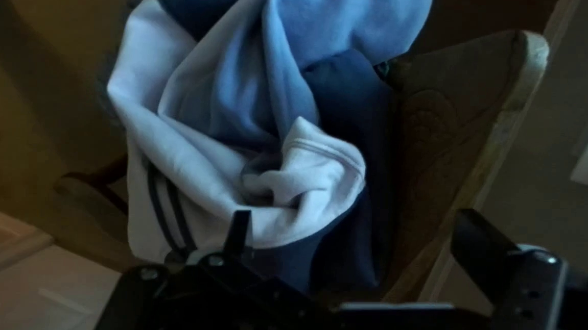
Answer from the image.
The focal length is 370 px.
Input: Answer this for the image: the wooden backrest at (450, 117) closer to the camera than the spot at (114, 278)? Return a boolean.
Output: true
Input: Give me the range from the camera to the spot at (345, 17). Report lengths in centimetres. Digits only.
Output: 36.2
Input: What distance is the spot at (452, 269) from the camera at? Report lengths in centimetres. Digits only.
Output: 109.6
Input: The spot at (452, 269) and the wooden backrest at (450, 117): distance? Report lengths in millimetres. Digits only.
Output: 952
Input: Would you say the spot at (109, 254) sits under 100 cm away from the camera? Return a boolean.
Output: false
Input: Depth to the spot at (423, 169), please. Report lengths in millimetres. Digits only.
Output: 299
